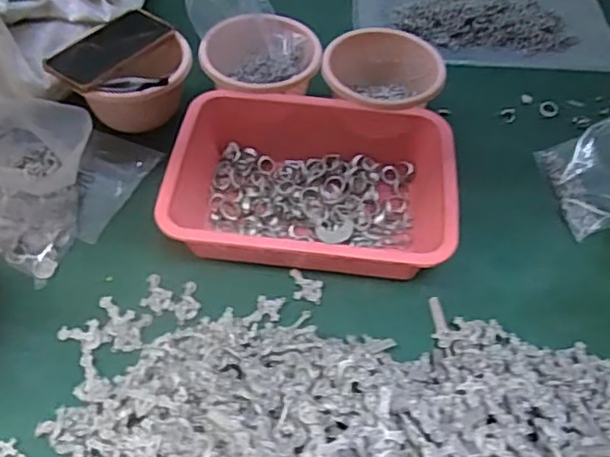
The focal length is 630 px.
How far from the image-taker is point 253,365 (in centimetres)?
56.1

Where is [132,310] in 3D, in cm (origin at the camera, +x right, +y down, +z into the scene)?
(-17.6, 8.4, 64.2)

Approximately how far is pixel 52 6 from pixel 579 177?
2.257ft

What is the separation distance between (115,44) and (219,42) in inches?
7.95

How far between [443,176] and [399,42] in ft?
0.824

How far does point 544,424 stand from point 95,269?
468 millimetres

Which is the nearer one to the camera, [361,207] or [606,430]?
[606,430]

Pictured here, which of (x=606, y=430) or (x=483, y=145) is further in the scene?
(x=483, y=145)

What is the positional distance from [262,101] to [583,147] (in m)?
0.403

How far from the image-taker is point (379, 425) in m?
0.437

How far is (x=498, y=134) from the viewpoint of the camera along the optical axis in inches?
33.12

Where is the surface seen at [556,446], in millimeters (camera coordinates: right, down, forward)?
(184, 160, 459)

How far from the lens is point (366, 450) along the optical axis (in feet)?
1.404

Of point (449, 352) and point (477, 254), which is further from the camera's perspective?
point (477, 254)

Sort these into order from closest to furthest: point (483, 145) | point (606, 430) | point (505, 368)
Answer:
point (606, 430) < point (505, 368) < point (483, 145)

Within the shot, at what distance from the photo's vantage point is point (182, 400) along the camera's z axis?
1.772 feet

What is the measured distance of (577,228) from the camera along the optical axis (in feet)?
2.425

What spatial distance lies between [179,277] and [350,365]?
258 mm

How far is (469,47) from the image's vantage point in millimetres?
960

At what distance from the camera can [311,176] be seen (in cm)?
75.7

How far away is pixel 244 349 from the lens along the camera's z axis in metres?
0.573

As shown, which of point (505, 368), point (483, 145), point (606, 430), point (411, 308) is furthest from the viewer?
point (483, 145)

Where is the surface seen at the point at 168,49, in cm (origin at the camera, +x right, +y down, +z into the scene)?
(-17.2, -22.7, 79.4)
